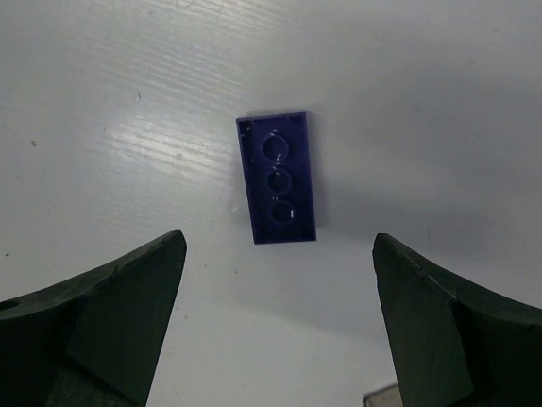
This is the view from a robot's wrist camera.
The depth of the spot at pixel (59, 286) is 9cm.
The depth of the dark blue-violet lego near (279, 178) is 18cm.
The depth of the spot at pixel (44, 274) is 23cm.
The depth of the spot at pixel (150, 359) is 12cm.
The depth of the spot at pixel (411, 211) is 19cm.
